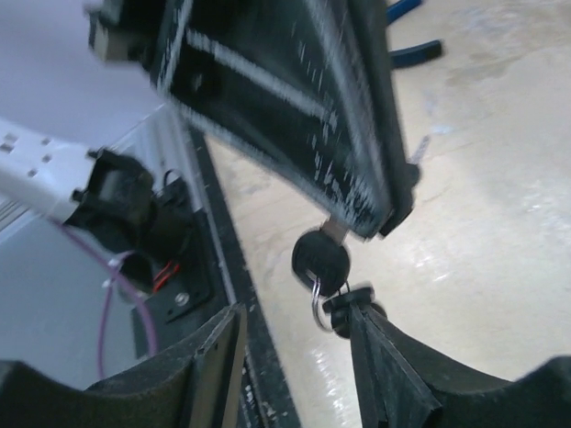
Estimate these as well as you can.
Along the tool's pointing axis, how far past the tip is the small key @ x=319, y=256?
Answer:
Roughly 1.1cm ahead of the tips.
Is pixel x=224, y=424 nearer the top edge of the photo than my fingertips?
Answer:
No.
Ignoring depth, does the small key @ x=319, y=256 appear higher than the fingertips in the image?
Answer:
Yes.
